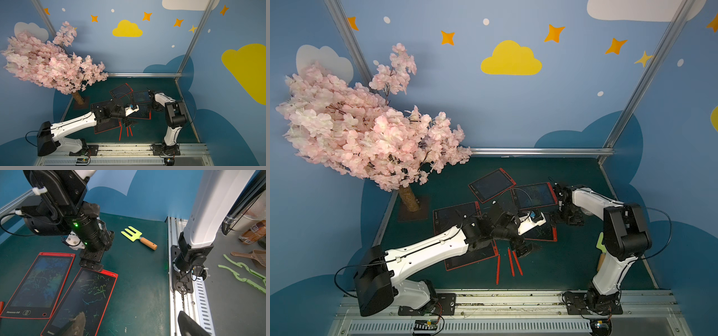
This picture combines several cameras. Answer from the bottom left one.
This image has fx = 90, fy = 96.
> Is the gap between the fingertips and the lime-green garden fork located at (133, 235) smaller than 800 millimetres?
yep
